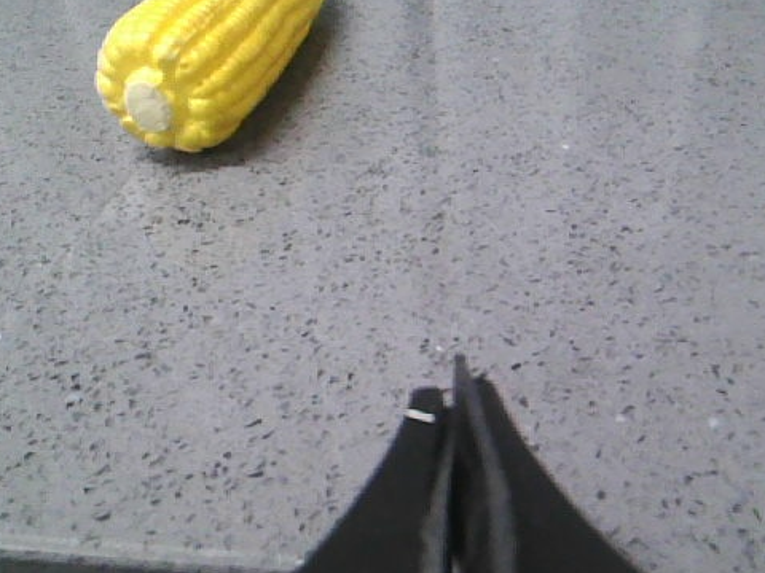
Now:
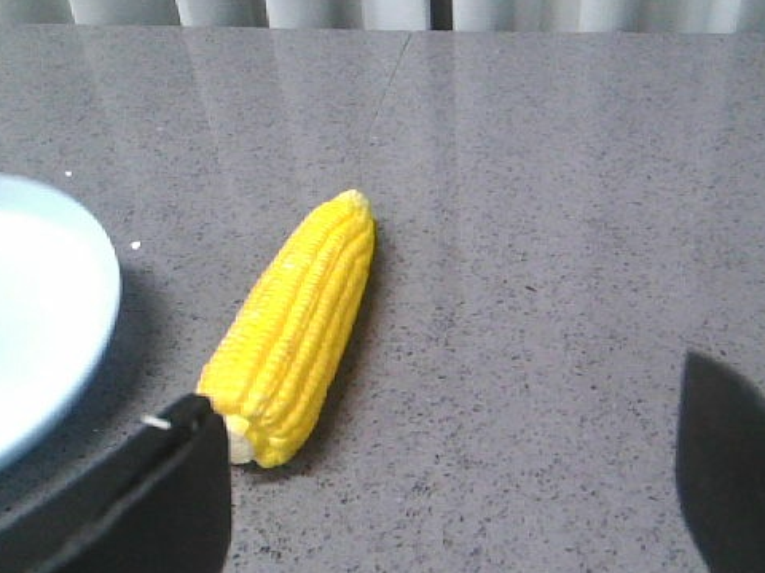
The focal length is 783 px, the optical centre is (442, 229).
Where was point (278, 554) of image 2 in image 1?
[199, 225]
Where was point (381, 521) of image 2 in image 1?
[327, 196]
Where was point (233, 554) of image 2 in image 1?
[144, 226]
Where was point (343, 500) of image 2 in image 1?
[281, 183]
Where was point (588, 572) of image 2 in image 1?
[574, 226]
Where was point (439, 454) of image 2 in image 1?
[397, 147]
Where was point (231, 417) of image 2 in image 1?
[140, 71]
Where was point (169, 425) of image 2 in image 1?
on the gripper
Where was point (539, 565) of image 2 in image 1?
[515, 223]
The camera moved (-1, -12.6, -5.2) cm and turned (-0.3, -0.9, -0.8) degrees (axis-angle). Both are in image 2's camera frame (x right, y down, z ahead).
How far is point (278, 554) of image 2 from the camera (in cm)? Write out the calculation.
Same point in image 1: (199, 225)
Lens distortion: small
Corrected for the turn = (199, 225) rotated by (0.3, 0.9, 0.8) degrees = (213, 218)
Shift in y = 218 − 554 = -336 px
Pixels from centre = 218 − 229 = -11 px
Depth = (focal length × move down − pixels from centre × move ahead) ÷ shift = (783 × (-12.6) − (-11) × (-5.2)) ÷ (-336) = (-9865.8 − 57.2) ÷ (-336) = -9923 ÷ (-336) = 29.5 cm
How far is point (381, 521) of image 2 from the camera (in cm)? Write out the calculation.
Same point in image 1: (327, 196)
Lens distortion: small
Corrected for the turn = (327, 196) rotated by (0.3, 0.9, 0.8) degrees = (340, 190)
Shift in y = 190 − 521 = -331 px
Pixels from centre = 190 − 229 = -39 px
Depth = (focal length × move down − pixels from centre × move ahead) ÷ shift = (783 × (-12.6) − (-39) × (-5.2)) ÷ (-331) = (-9865.8 − 202.8) ÷ (-331) = -10068.6 ÷ (-331) = 30.4 cm
